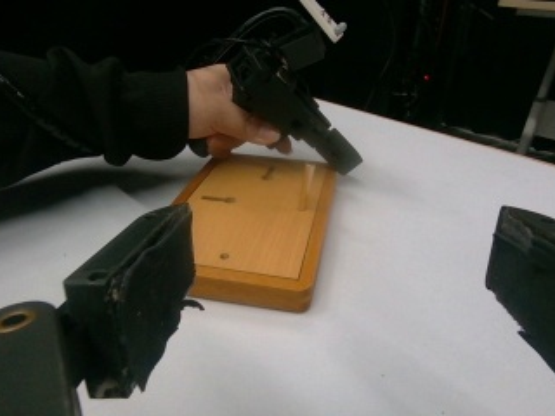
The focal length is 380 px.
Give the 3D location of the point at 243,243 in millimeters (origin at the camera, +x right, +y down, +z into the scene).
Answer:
(-23, 24, 262)

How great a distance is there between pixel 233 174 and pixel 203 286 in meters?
0.141

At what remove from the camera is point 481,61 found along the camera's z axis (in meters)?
1.507

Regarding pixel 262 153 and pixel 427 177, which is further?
pixel 262 153

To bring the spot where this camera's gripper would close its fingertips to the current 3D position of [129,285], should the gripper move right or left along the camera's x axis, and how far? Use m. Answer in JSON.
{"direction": "left", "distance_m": 0.042}

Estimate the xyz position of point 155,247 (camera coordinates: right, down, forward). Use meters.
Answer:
(-0.024, 0.008, 0.075)

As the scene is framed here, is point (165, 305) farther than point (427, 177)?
No

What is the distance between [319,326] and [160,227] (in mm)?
164

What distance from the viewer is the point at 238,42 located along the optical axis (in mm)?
288

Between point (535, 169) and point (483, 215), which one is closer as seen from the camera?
point (483, 215)

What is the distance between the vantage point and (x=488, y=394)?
0.601 ft

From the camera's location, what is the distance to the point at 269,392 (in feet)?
0.620

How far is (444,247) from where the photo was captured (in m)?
0.284

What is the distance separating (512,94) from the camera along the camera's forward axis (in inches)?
59.44

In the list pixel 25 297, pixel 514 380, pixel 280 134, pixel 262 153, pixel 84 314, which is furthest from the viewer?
pixel 262 153

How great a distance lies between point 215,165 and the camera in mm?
368

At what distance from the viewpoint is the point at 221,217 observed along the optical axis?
11.46 inches

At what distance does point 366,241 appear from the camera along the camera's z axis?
11.47 inches

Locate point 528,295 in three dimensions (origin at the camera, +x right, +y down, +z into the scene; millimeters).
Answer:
(54, 19, 77)

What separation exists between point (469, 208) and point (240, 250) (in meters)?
0.212

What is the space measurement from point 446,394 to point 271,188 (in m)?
0.204

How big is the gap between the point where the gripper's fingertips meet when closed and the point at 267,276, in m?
0.127

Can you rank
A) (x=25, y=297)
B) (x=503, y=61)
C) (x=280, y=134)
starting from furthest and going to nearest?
(x=503, y=61) → (x=280, y=134) → (x=25, y=297)

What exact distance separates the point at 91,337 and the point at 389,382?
168 millimetres

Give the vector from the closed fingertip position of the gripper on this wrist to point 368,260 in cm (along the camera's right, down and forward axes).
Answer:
(5.0, 3.2, 16.0)

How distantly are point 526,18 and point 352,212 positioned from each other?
5.079 ft

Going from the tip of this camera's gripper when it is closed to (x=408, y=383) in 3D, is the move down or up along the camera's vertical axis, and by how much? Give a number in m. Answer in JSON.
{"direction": "down", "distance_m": 0.085}
